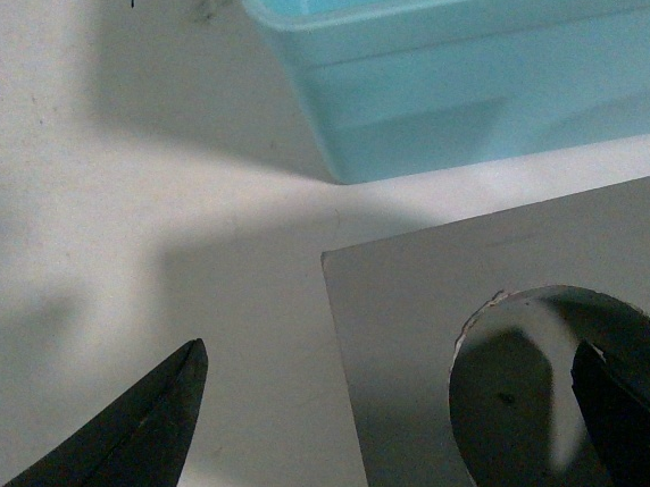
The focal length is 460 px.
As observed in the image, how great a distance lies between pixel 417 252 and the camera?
10.2 centimetres

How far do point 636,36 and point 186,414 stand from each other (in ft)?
0.475

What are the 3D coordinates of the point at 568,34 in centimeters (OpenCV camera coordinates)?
(6.2, -5.3, 11.3)

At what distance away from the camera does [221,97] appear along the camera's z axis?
22.2cm

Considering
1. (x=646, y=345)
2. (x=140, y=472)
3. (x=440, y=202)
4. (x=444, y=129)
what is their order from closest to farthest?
(x=140, y=472)
(x=646, y=345)
(x=444, y=129)
(x=440, y=202)

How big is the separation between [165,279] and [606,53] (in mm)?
178

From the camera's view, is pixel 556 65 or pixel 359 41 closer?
pixel 359 41

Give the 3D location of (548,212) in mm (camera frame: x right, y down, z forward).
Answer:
(51, -7, 102)

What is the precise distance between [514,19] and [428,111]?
0.134 feet

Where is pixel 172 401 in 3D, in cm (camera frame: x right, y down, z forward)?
(-2.8, 2.9, 8.3)

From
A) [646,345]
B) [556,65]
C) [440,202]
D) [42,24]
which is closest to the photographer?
[646,345]

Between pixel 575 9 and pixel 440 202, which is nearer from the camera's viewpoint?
pixel 575 9

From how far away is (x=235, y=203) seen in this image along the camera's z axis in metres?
0.203

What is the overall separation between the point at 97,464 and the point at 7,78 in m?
0.250

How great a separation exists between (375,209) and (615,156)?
103mm

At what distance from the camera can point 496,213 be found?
0.339 feet

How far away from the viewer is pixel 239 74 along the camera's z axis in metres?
0.225

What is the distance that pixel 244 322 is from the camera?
186mm

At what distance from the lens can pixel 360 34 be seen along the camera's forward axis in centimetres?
10.3

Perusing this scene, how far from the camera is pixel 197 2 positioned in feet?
0.797

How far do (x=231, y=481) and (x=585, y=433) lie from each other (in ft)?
0.410

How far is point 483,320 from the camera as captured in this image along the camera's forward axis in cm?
10.8
